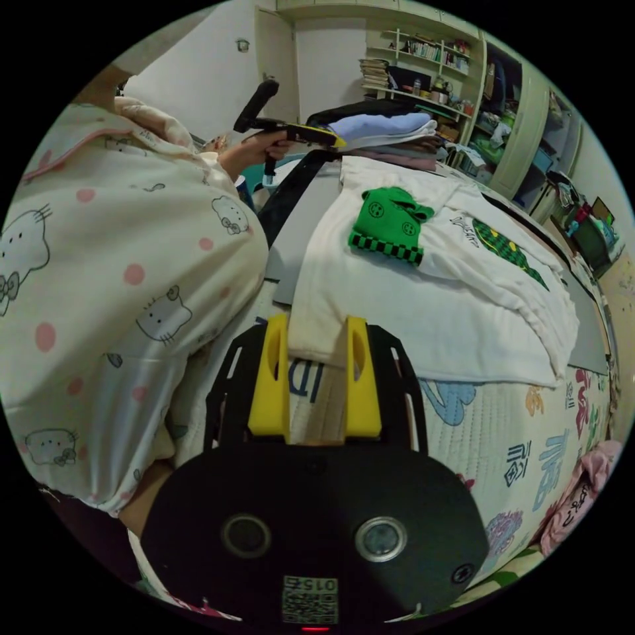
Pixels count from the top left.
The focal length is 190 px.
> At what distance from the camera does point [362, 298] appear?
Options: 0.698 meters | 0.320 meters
0.320 meters
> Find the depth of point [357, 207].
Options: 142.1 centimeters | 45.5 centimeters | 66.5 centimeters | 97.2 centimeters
45.5 centimeters
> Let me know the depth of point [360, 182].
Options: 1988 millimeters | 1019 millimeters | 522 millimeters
522 millimeters
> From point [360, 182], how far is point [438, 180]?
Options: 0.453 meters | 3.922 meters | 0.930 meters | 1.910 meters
0.453 meters
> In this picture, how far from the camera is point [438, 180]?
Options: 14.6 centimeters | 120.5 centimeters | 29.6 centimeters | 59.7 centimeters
59.7 centimeters
